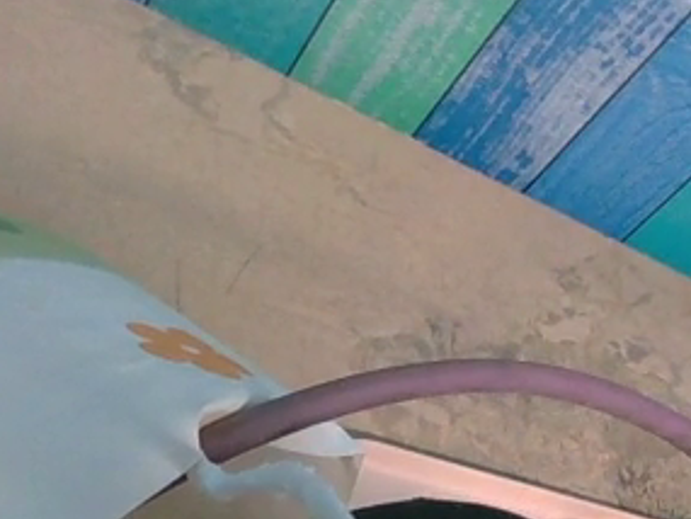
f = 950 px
> What is the distance between the camera and the spot at pixel (x=263, y=27)?
[1] 61 centimetres [2] 31 centimetres [3] 16 centimetres
1
> In this picture, how far from the camera is the spot at pixel (x=680, y=42)?
[1] 29 centimetres [2] 250 centimetres [3] 60 centimetres [4] 122 centimetres
3
> In three-dimensional space, how far apart are the spot at pixel (x=665, y=54) and the spot at pixel (x=151, y=117)?
[1] 22 centimetres [2] 10 centimetres [3] 14 centimetres [4] 32 centimetres
4
> Quick check: how far is the spot at pixel (x=680, y=42) from the spot at pixel (x=670, y=394)?
[1] 13 centimetres [2] 23 centimetres
2
